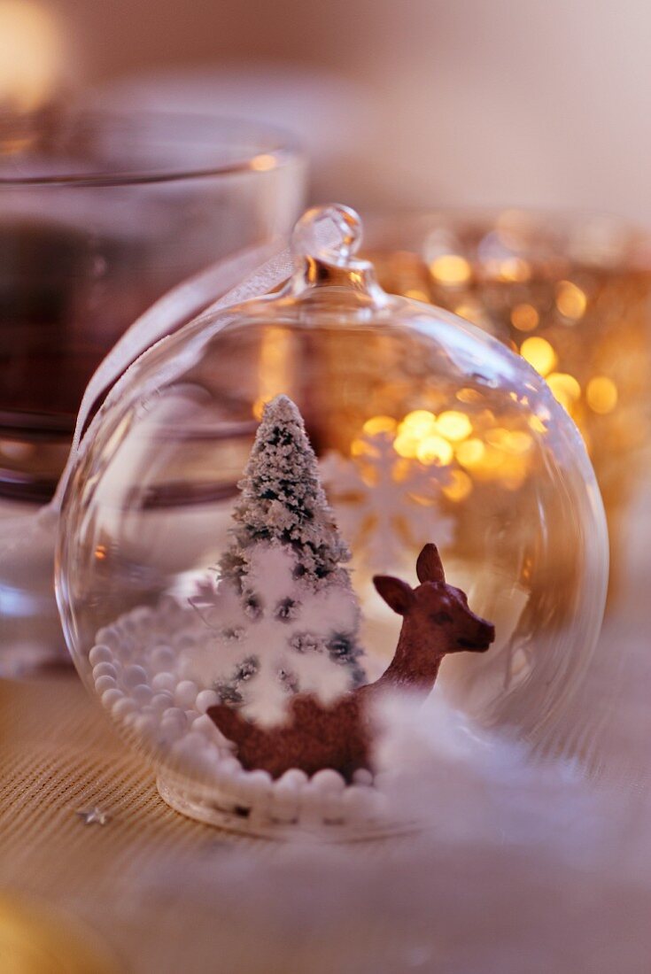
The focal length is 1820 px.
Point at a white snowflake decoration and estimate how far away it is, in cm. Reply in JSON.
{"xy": [274, 635], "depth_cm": 25.8}
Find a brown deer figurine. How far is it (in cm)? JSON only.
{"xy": [353, 710], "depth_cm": 25.9}
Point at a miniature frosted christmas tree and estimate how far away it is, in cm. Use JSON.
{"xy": [282, 580], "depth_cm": 25.8}
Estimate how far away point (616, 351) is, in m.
0.34
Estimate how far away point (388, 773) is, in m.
0.26
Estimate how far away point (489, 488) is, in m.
0.29
